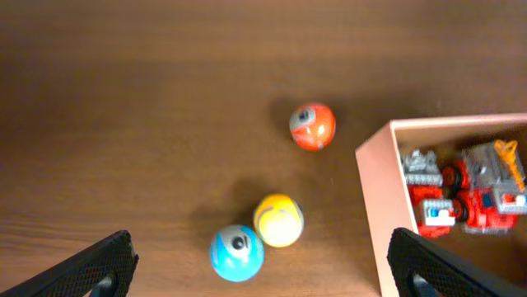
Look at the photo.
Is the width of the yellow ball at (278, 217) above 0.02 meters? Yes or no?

Yes.

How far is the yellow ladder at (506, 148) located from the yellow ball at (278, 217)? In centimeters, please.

roughly 27.1 centimeters

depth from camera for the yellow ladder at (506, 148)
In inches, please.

Depth: 11.9 inches.

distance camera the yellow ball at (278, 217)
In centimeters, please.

The camera is 28.8 centimeters from the yellow ball at (278, 217).

